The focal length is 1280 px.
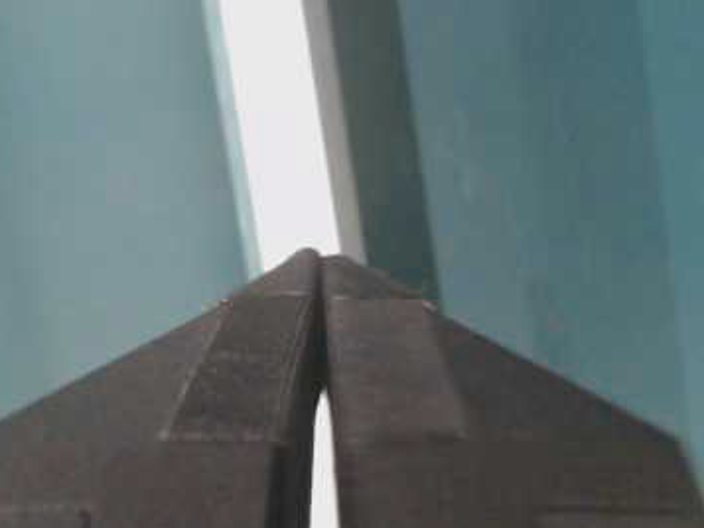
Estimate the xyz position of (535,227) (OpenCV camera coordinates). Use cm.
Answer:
(3.8, -0.8, 27.0)

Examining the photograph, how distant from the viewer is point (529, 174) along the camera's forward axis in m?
0.268

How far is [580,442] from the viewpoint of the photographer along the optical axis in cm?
8.6

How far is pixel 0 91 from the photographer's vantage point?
275 mm

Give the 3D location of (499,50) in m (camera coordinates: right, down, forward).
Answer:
(0.030, -0.044, 0.264)

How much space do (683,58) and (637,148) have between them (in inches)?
0.80

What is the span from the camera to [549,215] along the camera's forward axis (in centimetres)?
26.9

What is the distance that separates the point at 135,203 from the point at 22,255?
0.028 m

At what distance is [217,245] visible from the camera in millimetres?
278

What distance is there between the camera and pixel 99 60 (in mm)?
272

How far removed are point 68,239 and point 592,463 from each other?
213mm

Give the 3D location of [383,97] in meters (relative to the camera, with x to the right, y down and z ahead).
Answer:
(0.007, -0.035, 0.268)

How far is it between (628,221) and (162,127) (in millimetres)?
100

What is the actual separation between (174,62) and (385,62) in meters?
0.045

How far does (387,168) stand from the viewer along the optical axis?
270 mm

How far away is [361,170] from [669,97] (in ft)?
0.212

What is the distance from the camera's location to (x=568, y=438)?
86 millimetres

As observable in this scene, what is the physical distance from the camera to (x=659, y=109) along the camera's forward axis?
0.863 ft
